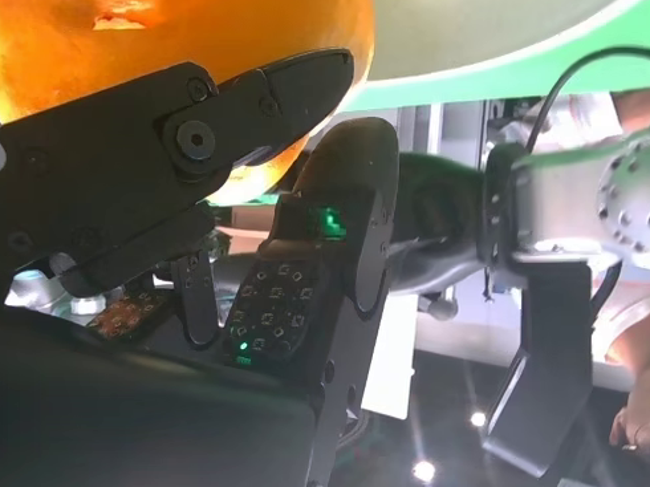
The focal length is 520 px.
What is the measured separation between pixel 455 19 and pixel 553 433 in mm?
175

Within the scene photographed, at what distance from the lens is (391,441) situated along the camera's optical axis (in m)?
4.29

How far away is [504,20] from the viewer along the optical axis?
15.8cm

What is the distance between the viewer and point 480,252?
24.5cm

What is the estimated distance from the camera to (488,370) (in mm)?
4813

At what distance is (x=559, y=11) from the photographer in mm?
139

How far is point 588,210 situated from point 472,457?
14.521 feet

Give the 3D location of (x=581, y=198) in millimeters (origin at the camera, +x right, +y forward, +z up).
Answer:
(107, 219, 19)

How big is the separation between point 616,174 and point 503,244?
0.05m

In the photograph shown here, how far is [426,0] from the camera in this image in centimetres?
18.7

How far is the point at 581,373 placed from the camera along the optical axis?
22.6cm

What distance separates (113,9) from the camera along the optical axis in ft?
0.34

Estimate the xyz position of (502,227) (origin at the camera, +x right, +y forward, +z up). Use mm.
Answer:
(82, 243, 7)

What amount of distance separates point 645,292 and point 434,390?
4.27 meters

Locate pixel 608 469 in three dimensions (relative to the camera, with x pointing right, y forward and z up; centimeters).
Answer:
(38.7, 69.8, -30.8)

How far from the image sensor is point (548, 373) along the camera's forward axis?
0.750 ft

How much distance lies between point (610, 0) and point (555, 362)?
0.16 m
